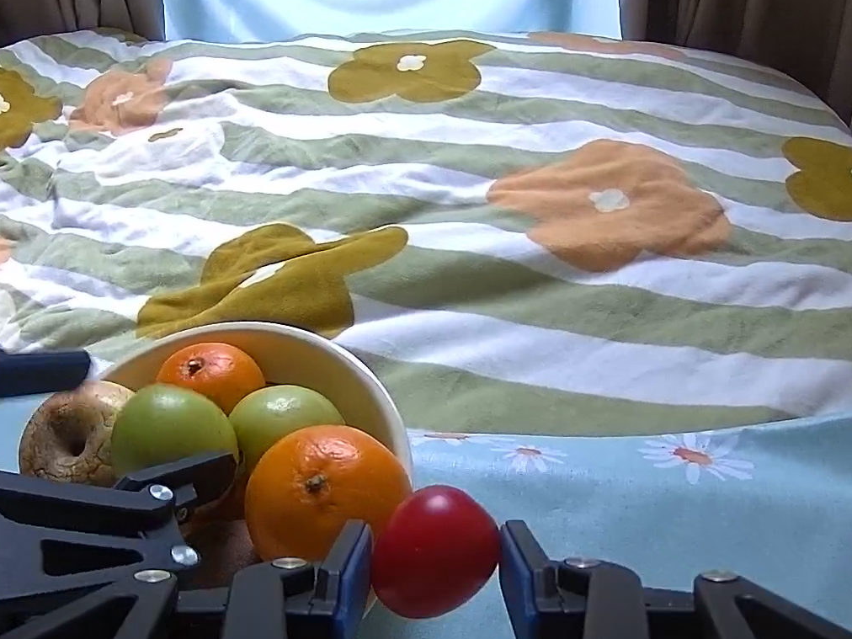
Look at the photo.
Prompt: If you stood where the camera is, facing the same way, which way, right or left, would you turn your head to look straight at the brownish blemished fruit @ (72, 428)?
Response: left

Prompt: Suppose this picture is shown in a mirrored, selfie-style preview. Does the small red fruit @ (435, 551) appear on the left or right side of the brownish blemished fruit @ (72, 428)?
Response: left

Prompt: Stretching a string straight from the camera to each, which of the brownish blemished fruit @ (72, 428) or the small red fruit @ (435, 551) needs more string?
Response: the brownish blemished fruit

